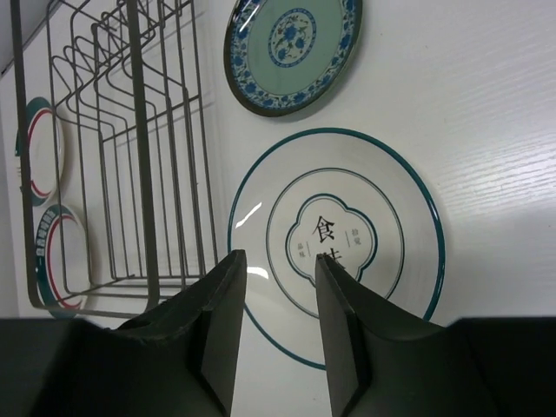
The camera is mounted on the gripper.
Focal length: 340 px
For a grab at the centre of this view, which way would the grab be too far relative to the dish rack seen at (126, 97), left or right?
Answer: right
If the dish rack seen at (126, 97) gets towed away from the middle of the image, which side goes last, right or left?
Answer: right
